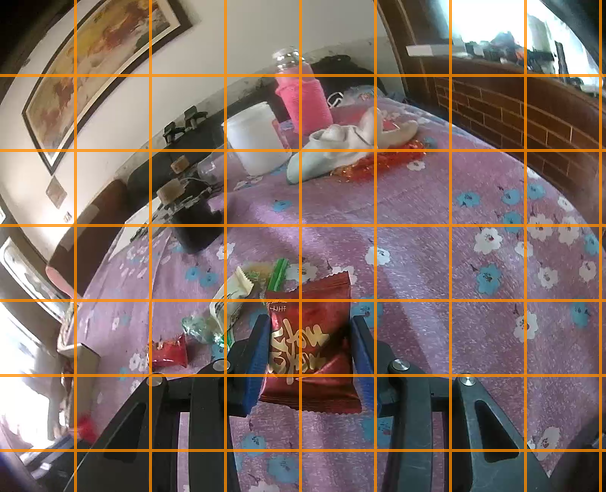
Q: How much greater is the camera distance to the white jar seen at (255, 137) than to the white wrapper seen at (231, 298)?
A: 13.6 cm
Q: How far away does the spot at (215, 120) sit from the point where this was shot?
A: 115.0 cm
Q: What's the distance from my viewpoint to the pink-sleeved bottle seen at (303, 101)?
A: 34.3 cm
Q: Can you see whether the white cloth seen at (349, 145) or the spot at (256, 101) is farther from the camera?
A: The spot at (256, 101)
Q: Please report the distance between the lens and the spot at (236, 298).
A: 16.7 cm
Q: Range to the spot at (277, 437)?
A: 10.8 cm
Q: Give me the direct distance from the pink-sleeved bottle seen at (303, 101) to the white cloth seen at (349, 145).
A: 20.4 cm
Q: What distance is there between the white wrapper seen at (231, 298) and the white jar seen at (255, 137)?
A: 25.1 cm
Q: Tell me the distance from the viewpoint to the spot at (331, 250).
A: 17.9 cm
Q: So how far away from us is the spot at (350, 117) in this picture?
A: 37.4 cm
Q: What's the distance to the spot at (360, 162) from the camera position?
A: 22.2 cm
